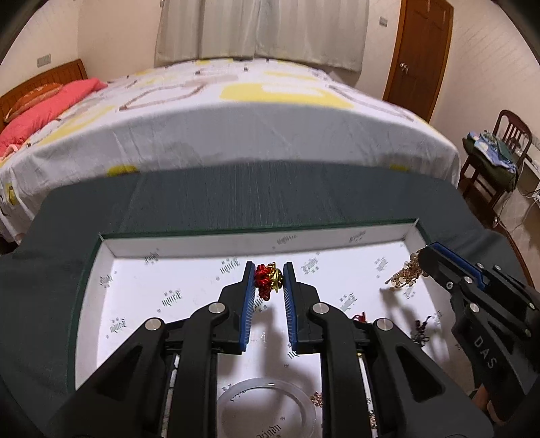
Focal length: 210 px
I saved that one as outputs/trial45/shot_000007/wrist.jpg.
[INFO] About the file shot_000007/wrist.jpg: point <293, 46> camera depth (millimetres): 1171
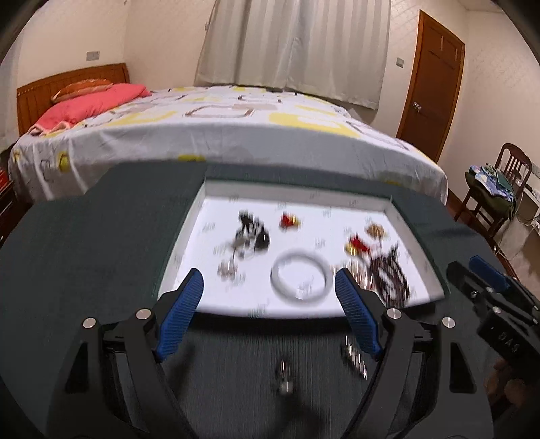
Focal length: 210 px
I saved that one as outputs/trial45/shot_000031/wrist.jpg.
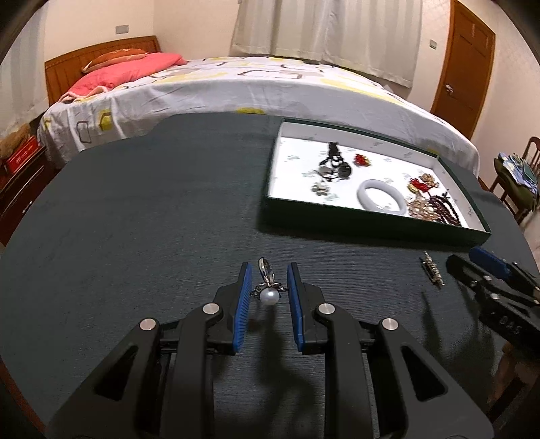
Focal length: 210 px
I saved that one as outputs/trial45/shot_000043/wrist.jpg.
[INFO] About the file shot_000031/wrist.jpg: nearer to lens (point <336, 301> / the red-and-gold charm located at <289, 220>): point <336, 301>
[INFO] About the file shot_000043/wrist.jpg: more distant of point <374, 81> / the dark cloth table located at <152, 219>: point <374, 81>
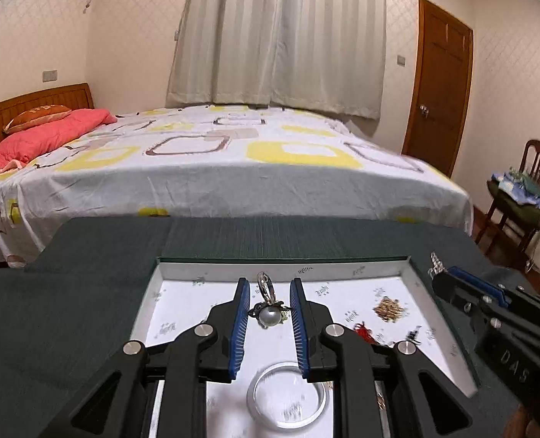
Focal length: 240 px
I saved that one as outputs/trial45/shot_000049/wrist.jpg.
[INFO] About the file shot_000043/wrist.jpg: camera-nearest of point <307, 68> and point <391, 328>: point <391, 328>
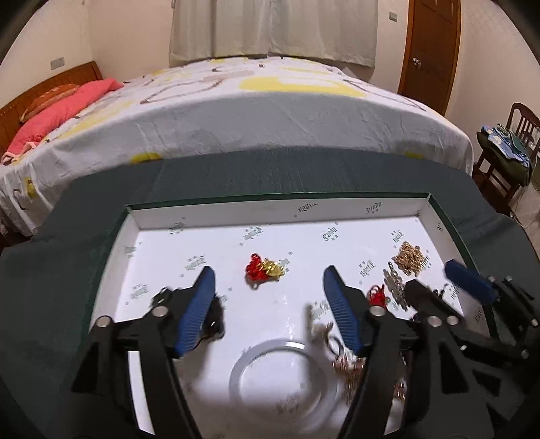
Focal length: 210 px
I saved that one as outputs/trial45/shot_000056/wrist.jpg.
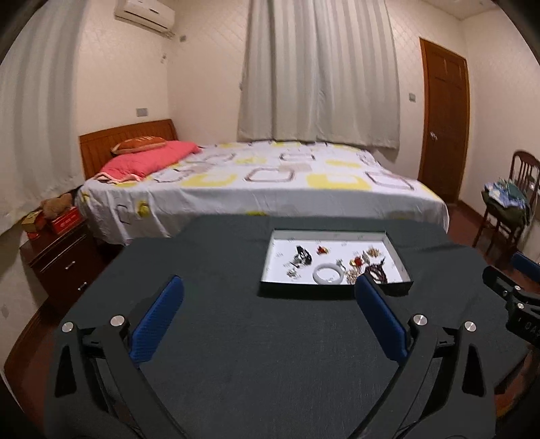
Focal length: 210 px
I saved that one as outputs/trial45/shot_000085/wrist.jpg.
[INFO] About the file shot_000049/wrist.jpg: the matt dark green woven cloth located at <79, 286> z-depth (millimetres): 233
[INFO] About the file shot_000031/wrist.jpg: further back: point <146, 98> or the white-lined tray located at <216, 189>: point <146, 98>
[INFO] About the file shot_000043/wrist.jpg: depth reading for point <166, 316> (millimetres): 132
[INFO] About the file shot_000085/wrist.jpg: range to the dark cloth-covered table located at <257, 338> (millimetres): 314
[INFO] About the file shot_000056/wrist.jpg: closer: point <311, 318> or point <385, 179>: point <311, 318>
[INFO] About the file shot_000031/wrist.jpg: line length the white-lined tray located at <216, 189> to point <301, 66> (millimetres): 1702
